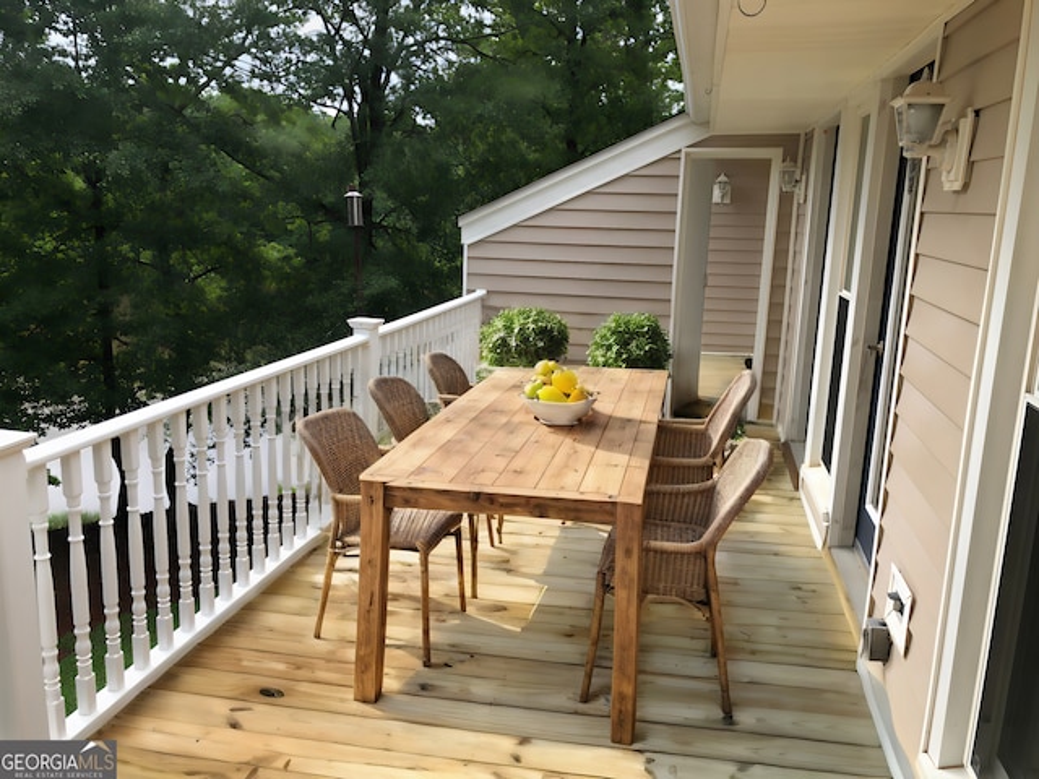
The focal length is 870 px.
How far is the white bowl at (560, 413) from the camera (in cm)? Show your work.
Endpoints: (525, 403), (595, 399)
Actual size ~ 27.4 cm
Size in the image = sqrt((595 - 525)**2 + (403 - 399)**2) = 70 px
Distance from the camera = focal length * actual size / size in the image = 870 * 27.4 / 70 = 340.5 cm
